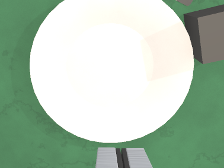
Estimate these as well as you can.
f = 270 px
In the gripper's own coordinates, how far up or down is the block from its approach axis (mm)? Positive means down.
Answer:
-46
wrist camera vertical offset from the gripper axis to the plate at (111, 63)
(in mm) Use signs: + is down.
Answer:
-7
How far is the plate in front of your fingers, counting only the gripper's forward direction (mm)?
Answer:
165
How deep is the block relative to the fingertips, in the gripper's pointing direction (mm)?
Answer:
124
Horizontal alignment with the block requires moving which way, left or right?
Answer:
right
